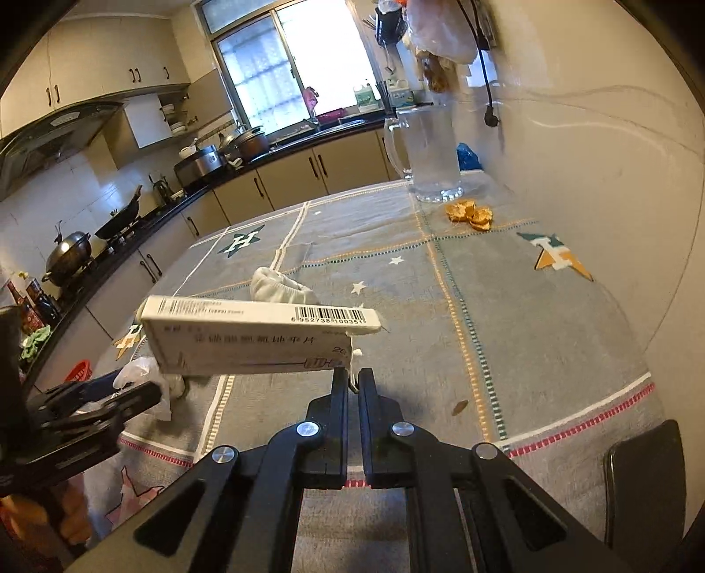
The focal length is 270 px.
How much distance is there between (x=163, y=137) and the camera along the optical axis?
128.3cm

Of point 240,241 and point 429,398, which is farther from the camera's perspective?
point 240,241

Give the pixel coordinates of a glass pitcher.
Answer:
(430,154)

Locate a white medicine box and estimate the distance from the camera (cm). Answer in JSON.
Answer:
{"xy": [260, 340], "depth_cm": 11.0}

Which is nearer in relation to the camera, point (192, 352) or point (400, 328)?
point (192, 352)

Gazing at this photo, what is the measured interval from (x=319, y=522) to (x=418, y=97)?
1.890 metres

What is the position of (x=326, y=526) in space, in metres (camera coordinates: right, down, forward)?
(-0.012, 0.124, 0.112)

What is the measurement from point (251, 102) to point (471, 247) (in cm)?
229.0

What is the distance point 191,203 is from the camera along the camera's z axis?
4.332 feet

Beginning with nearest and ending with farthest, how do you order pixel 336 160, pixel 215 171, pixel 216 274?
pixel 216 274, pixel 336 160, pixel 215 171

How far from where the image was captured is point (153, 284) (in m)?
1.034

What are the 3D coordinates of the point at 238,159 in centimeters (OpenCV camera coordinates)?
(-83.4, -110.7, 173.6)

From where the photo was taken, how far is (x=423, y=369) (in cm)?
17.9

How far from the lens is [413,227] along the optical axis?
334 millimetres

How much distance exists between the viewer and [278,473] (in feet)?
0.189

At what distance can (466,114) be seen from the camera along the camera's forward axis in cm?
68.4

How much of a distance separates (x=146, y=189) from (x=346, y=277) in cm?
206.9

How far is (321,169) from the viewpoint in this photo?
55.00 inches

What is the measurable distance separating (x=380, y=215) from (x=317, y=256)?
0.400ft
